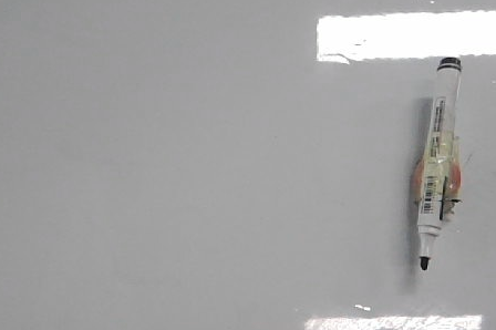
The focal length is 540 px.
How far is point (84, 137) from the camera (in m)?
0.355
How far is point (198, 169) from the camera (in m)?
0.353
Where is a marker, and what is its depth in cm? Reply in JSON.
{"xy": [437, 162], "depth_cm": 33.6}
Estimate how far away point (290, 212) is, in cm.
34.9
